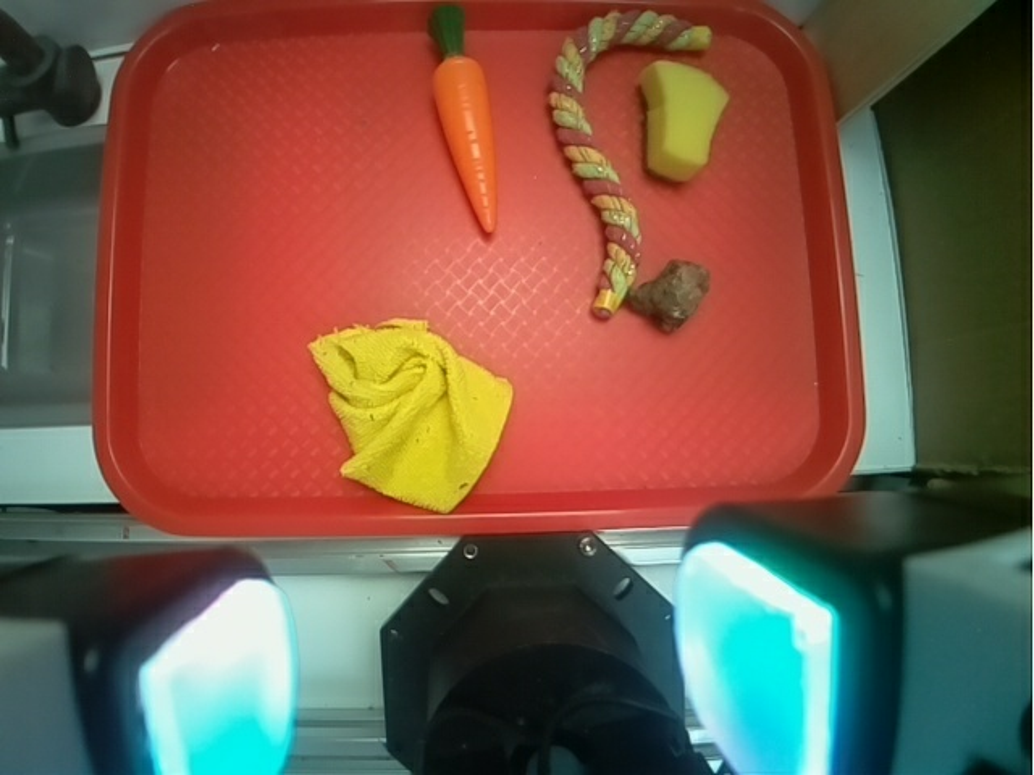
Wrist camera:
Check the length of the sponge. Use millimeters.

59 mm

Can you tell whether the small brown rock is broader than 11 mm? True or false?

true

Tell me if the yellow cloth is wider than 200 mm. True or false?

false

Could a parallel gripper set to 65 mm close around the sponge? True or false?

true

Quick check: how far is the carrot seen at (466,118) from the sponge seen at (679,121) in millimeters?

111 mm

